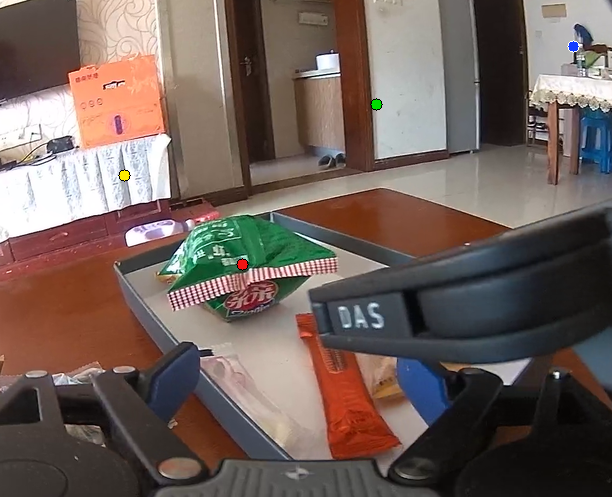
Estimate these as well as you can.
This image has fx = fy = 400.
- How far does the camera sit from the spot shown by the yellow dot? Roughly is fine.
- 6 ft.
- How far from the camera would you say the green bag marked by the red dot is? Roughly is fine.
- 1 ft.
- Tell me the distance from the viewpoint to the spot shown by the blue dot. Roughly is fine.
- 12 ft.
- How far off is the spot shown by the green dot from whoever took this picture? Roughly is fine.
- 10 ft.
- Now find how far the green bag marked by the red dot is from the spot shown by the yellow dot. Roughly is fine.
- 6 ft.
